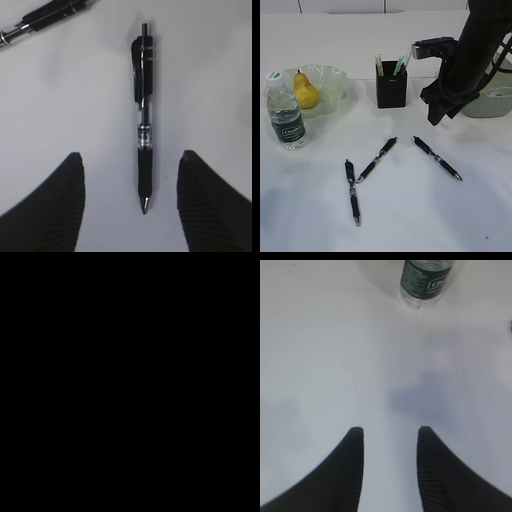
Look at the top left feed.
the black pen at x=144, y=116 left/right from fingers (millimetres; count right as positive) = 14
